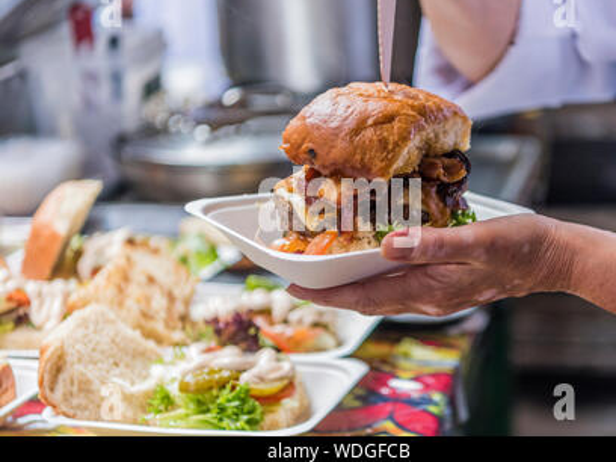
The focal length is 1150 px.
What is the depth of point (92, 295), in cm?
81.0
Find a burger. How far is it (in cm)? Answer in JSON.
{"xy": [367, 159], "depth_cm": 64.0}
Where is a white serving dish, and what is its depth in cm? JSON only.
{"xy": [310, 266], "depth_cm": 64.6}
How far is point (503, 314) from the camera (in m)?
1.082
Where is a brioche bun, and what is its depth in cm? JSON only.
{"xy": [375, 130], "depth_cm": 64.0}
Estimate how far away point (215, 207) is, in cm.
68.6
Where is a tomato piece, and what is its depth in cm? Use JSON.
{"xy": [289, 335], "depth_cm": 88.4}
